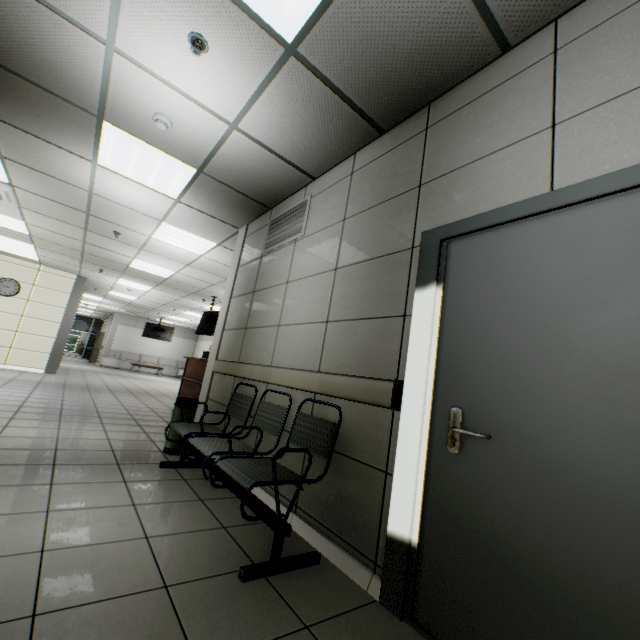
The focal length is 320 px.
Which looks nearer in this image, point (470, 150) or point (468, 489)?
point (468, 489)

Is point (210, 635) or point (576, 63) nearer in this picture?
point (210, 635)

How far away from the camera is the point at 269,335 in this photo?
3516mm

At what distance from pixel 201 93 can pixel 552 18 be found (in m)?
2.49

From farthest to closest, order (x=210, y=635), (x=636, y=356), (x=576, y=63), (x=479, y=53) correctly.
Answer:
(x=479, y=53)
(x=576, y=63)
(x=210, y=635)
(x=636, y=356)

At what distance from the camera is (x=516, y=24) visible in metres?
1.86

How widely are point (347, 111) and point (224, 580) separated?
10.9 feet

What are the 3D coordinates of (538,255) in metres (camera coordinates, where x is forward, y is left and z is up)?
(1.56, -1.06, 0.31)

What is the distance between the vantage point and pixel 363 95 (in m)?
2.46

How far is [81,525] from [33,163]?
4685 mm

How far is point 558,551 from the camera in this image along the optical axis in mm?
1229

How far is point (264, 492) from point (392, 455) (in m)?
1.46

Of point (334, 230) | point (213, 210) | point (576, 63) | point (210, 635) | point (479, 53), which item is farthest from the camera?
point (213, 210)

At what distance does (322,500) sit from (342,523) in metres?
0.23

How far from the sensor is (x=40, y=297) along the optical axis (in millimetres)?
10133

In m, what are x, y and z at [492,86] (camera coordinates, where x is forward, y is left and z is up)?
(2.04, -1.10, 1.49)

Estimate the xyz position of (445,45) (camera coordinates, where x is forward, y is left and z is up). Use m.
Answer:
(2.03, -0.80, 1.74)

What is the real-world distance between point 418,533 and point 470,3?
2911 millimetres

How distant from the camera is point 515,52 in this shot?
6.48 ft

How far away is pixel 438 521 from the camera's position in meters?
1.60

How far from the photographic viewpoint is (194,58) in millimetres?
2404

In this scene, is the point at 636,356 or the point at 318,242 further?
the point at 318,242

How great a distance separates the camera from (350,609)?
1632 mm
